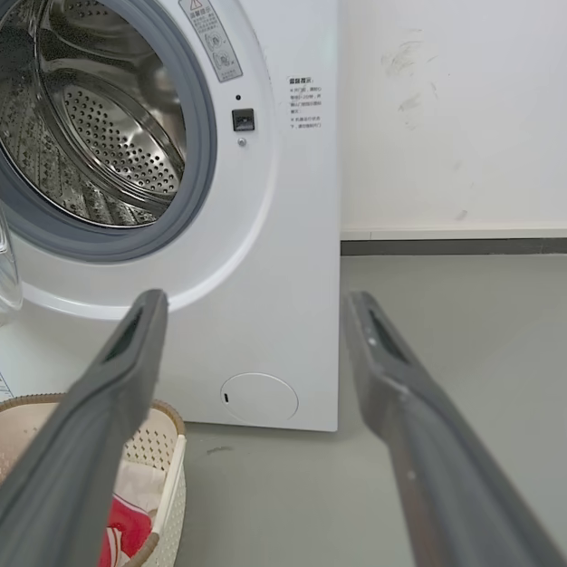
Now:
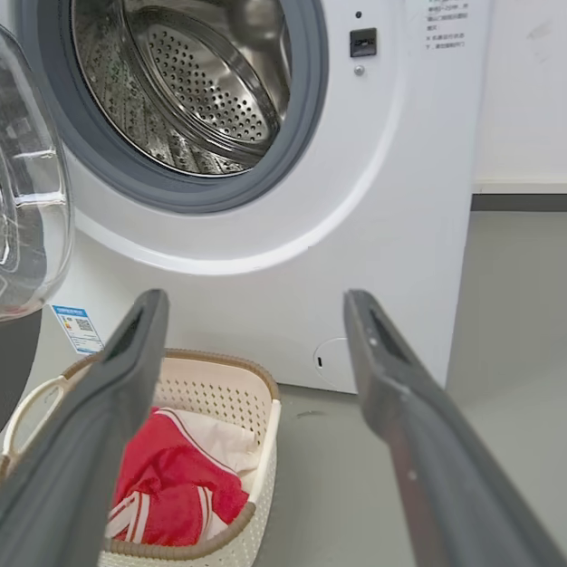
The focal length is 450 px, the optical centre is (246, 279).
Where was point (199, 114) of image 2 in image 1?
[114, 167]
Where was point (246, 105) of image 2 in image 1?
[159, 160]
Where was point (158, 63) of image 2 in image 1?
[74, 120]
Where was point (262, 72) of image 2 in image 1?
[172, 131]
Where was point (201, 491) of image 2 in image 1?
[110, 532]
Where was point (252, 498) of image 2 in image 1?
[155, 529]
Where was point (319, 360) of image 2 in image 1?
[225, 397]
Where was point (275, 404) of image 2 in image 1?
[181, 439]
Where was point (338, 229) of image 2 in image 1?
[233, 275]
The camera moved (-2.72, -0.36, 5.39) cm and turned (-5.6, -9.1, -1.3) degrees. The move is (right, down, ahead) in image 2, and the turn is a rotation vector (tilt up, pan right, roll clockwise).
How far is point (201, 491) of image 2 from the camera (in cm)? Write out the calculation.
Match in image 1: (110, 532)
Lens distortion: small
Corrected for the turn = (110, 532) rotated by (5.6, 9.1, 1.3) degrees = (185, 468)
Shift in y = 468 − 491 = -23 px
Pixels from centre = 468 − 279 = 189 px
Depth = (focal length × move down − pixels from centre × move ahead) / shift = (450 × (-0.36) − 189 × 5.39) / (-23) = (-162 − 1018.71) / (-23) = -1180.71 / (-23) = 51.3 cm
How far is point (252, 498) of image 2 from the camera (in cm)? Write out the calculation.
Match in image 1: (155, 529)
Lens distortion: small
Corrected for the turn = (155, 529) rotated by (5.6, 9.1, 1.3) degrees = (225, 469)
Shift in y = 469 − 498 = -29 px
Pixels from centre = 469 − 279 = 190 px
Depth = (focal length × move down − pixels from centre × move ahead) / shift = (450 × (-0.36) − 190 × 5.39) / (-29) = (-162 − 1024.1) / (-29) = -1186.1 / (-29) = 40.9 cm
